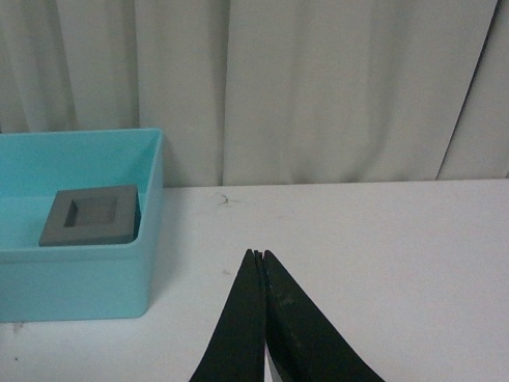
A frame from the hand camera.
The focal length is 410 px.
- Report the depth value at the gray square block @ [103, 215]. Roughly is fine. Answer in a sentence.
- The depth of the gray square block @ [103, 215] is 44 centimeters.
